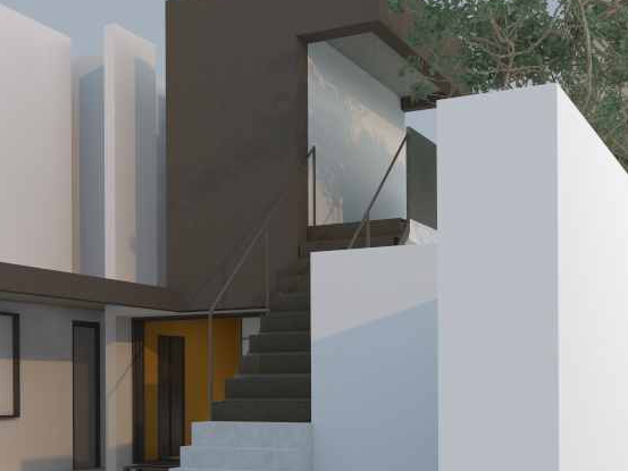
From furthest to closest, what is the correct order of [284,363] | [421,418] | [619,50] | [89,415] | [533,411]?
[89,415]
[619,50]
[284,363]
[421,418]
[533,411]

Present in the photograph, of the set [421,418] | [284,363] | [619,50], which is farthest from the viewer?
[619,50]

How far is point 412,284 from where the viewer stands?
854cm

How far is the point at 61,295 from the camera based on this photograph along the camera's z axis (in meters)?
9.99

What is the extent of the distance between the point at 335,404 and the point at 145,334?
5.24 metres

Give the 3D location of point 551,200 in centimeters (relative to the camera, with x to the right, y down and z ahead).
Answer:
(93, -13, 409)

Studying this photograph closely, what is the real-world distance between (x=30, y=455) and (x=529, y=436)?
9.47 meters

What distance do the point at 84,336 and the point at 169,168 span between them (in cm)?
284

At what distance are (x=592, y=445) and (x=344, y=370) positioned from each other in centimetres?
419

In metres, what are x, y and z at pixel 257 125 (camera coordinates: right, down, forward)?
(-0.66, -1.25, 11.83)

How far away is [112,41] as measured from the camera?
13250mm

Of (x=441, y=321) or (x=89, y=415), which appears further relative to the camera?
(x=89, y=415)

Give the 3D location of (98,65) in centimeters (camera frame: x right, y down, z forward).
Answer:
(-302, -236, 1433)

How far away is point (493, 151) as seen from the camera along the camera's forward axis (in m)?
4.22

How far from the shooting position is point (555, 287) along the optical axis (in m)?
4.04

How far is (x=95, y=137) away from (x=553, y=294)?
11041mm

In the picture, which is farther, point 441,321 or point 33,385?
point 33,385

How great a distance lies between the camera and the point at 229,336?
15400mm

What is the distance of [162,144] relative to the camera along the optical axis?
15627 millimetres

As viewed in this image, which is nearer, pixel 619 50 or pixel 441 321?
pixel 441 321

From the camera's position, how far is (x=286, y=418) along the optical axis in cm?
904

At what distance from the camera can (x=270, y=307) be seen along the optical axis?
10644 mm

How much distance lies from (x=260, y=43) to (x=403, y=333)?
4773 millimetres
